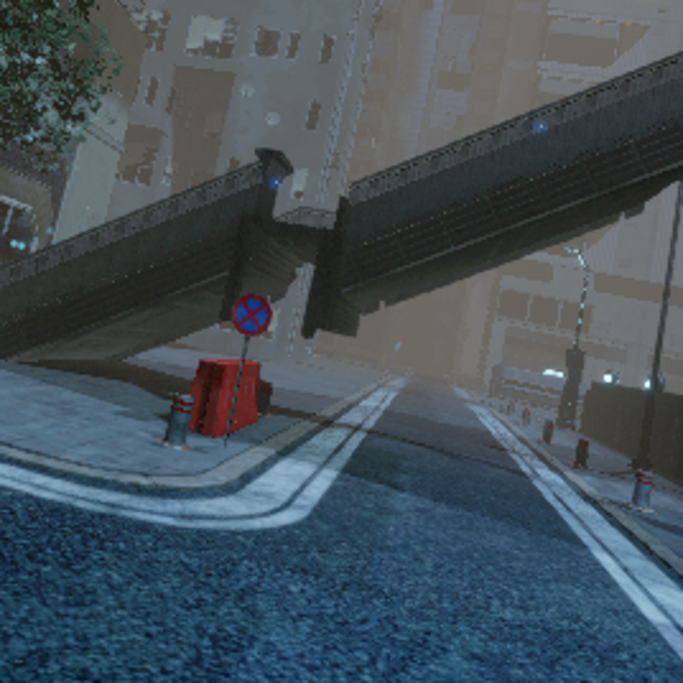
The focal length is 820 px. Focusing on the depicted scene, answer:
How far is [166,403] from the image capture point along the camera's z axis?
12.7 metres

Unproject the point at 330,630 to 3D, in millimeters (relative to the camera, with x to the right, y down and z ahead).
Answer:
(-108, 1583, 5001)

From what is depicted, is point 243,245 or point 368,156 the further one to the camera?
point 368,156

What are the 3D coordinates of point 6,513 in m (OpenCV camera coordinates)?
(-2.28, 1.13, 5.50)

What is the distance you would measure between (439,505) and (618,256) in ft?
232

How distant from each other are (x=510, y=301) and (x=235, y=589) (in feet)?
242

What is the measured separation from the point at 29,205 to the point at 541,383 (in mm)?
36887

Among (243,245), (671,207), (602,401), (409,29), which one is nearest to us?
(243,245)

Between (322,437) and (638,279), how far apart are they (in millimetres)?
67123

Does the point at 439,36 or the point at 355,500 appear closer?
the point at 355,500

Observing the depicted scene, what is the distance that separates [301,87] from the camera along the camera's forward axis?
33985 millimetres

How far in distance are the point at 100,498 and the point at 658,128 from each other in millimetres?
9809

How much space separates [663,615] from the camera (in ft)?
24.4

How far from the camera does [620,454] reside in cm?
2595

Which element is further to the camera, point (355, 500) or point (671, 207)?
point (671, 207)

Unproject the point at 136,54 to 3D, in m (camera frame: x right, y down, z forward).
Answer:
(-6.88, -9.63, 25.52)

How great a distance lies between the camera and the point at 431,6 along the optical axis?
69.9 m

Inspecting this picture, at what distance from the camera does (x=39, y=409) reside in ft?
31.2

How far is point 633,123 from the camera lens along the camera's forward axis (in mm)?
12465

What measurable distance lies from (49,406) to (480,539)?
5128 mm

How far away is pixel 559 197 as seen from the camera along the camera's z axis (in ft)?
40.9

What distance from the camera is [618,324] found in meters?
76.0

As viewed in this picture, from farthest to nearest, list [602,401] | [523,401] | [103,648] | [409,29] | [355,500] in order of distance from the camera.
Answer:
[409,29], [523,401], [602,401], [355,500], [103,648]
